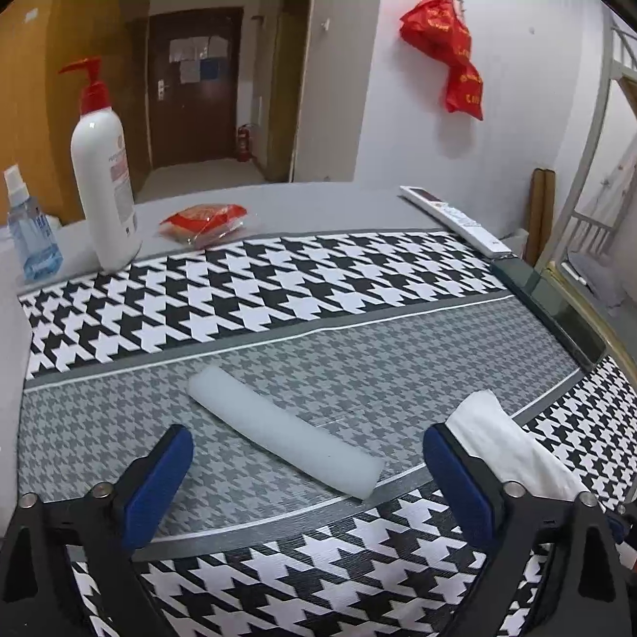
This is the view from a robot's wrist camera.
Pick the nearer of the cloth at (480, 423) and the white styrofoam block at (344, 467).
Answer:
the white styrofoam block
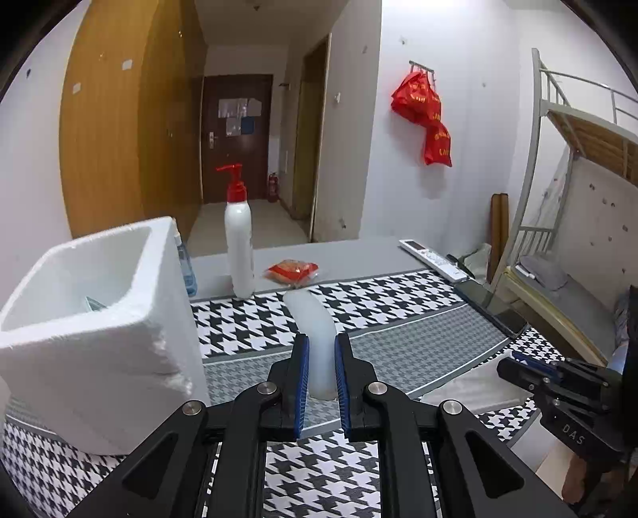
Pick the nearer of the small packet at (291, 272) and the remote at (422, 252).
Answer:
the small packet
